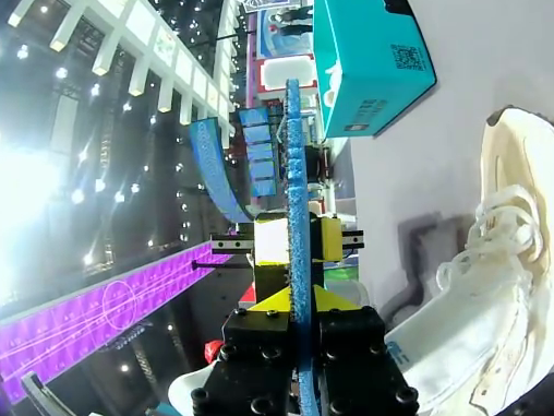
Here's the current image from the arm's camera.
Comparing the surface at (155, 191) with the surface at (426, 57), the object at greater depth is the surface at (155, 191).
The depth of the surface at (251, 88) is 749 centimetres.
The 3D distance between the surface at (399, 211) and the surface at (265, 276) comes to 37 centimetres.
